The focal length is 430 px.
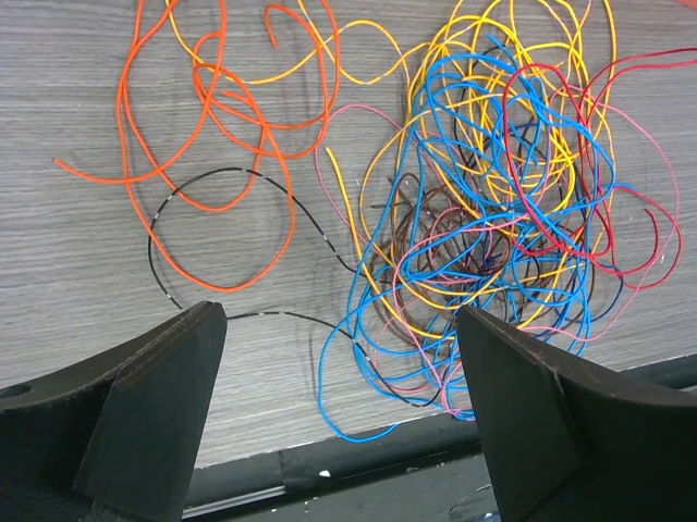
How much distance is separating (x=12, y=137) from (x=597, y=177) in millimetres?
381

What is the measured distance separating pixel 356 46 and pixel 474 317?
0.20 metres

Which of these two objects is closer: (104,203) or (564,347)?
(104,203)

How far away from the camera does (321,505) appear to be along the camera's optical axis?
30.0cm

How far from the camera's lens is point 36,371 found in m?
0.23

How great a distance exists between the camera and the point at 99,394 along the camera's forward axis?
0.07 m

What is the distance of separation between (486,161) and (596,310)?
0.17 metres

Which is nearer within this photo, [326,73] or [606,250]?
[326,73]

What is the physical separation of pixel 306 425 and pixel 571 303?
223 mm

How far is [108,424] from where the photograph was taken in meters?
0.08

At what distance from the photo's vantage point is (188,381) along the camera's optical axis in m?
0.12

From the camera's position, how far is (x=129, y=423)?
8.4 cm

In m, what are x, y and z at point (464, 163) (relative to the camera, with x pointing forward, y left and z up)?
(0.287, -0.077, 0.067)

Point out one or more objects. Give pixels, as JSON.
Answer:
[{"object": "black wire", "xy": [220, 170]}, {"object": "orange wire", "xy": [208, 88]}]

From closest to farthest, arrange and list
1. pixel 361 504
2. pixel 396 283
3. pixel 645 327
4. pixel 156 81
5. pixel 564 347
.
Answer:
1. pixel 156 81
2. pixel 396 283
3. pixel 361 504
4. pixel 564 347
5. pixel 645 327

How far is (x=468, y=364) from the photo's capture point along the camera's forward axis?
5.40 inches

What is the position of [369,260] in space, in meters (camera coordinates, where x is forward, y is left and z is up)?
(0.283, -0.013, 0.002)

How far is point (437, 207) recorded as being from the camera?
0.953 feet
